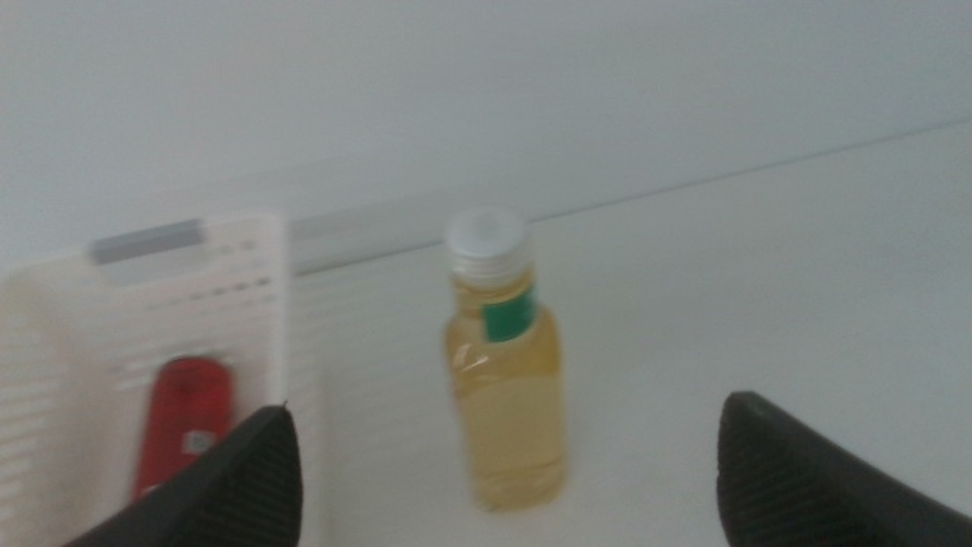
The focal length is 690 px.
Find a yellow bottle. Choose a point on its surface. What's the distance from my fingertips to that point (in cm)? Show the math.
Where the fingertips would meet: at (508, 453), depth: about 11.9 cm
Yellow bottle: at (506, 386), depth: about 34.1 cm
Forward = object depth - fingertip depth = 34.1 - 11.9 = 22.2 cm
Right of the fingertips: about 0.6 cm
Down from the fingertips: about 2.5 cm
Distance = sqrt(forward^2 + right^2 + down^2) = sqrt(22.2^2 + 0.6^2 + 2.5^2) = 22.3 cm
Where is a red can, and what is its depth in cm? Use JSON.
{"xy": [181, 429], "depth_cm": 44.9}
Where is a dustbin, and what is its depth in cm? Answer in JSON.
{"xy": [228, 289], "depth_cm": 48.1}
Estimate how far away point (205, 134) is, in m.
0.510
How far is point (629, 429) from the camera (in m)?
0.470
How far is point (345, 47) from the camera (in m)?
0.490
